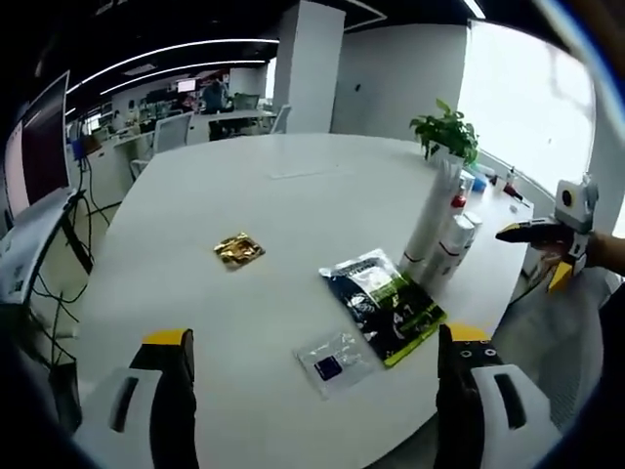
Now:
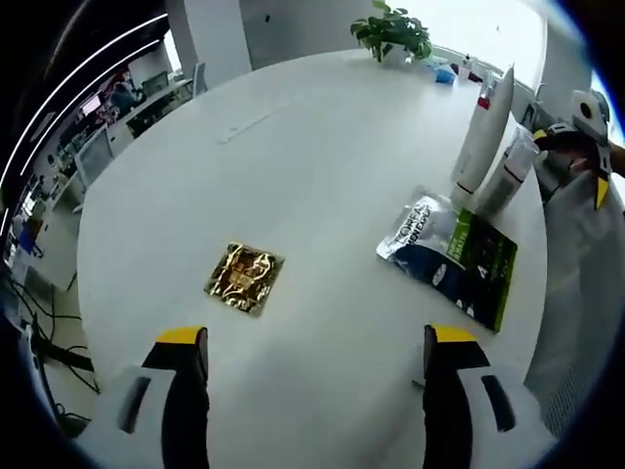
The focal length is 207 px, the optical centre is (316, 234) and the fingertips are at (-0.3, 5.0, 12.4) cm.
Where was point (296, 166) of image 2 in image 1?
[307, 211]
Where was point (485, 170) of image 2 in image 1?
[425, 243]
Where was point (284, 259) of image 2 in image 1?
[265, 252]
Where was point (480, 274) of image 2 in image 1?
[394, 318]
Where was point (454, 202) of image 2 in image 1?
[400, 266]
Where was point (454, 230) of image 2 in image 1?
[387, 282]
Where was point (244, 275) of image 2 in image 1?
[239, 250]
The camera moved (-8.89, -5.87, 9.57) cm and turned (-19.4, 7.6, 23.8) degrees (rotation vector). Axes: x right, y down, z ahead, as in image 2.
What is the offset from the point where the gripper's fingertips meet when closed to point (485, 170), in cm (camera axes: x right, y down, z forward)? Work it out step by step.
In image 1: (425, 243)
Lens distortion: too large to triangulate
Depth ~ 15.5 cm
Right of the camera ~ 17.8 cm
Down from the camera ~ -6.7 cm
Offset = (right, down, depth) - fingertips = (17.8, -6.7, 15.5) - (-0.3, 5.0, 12.4) = (18.1, -11.7, 3.1) cm
Between the fingers? no
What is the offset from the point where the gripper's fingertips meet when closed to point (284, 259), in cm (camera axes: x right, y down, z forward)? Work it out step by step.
In image 1: (265, 252)
Lens distortion: small
With the camera's turn undone = (265, 252) rotated by (19.4, -7.6, -23.8) degrees = (232, 208)
Disparity in x = 232 - 284 = -52 px
Pixels from centre = 232 - 316 = -84 px
Depth = (focal length * move right - pixels from centre * move ahead) / disparity = (207 * (-8.89) - (-84) * 9.57) / (-52) = (-1840.23 - (-803.88)) / (-52) = -1036.35 / (-52) = 19.9 cm
Right of the camera = (x - centre x) * depth / focal length = (284 - 316) * 19.9 / 207 = -3.1 cm
Down from the camera = (y - centre y) * depth / focal length = (259 - 234) * 19.9 / 207 = 2.4 cm
Offset = (right, down, depth) - fingertips = (-3.1, 2.4, 19.9) - (-0.3, 5.0, 12.4) = (-2.8, -2.6, 7.5) cm
Between the fingers? no
